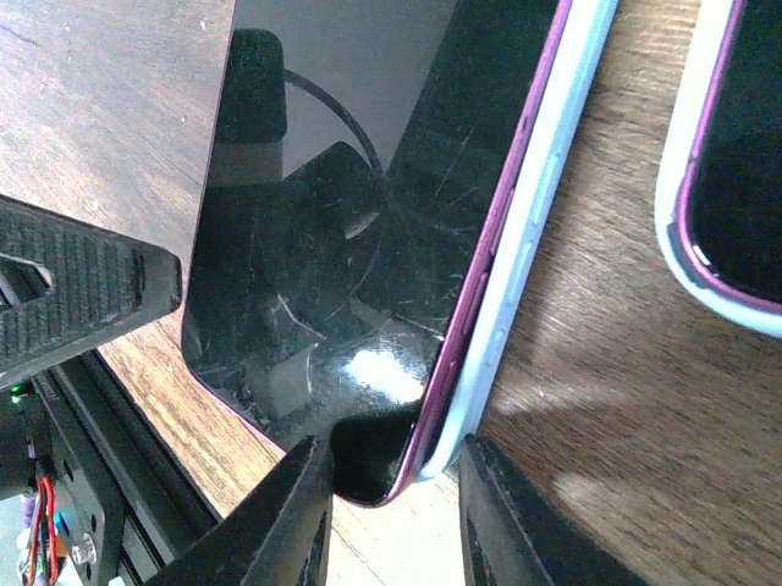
| the light blue case at (x=590, y=17) side-to-side offset from the jaws | 1.0 inches to the right |
| the phone at (x=375, y=121) in-plane end effector correction | 0.2 inches to the left; 2.5 inches up |
| Tool tip up/down in camera frame to the light blue case at (x=590, y=17) | up |
| TCP approach distance the phone at (x=375, y=121) | 0.6 inches |
